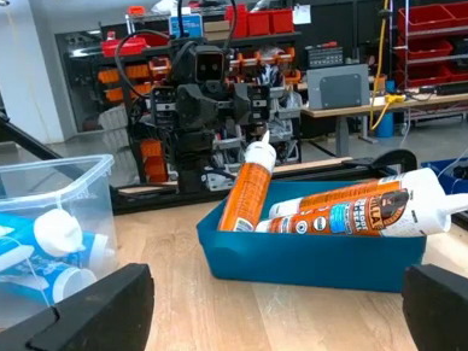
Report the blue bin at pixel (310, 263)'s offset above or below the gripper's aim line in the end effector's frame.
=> 14.8 cm down
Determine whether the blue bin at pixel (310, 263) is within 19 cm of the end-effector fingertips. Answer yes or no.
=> no
